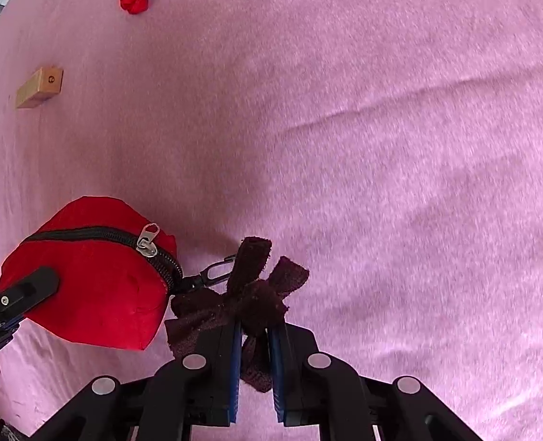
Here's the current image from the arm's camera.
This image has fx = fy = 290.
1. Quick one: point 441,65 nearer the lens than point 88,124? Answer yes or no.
yes
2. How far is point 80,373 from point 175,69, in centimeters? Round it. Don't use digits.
thirty-six centimetres
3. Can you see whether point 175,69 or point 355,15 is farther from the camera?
point 175,69
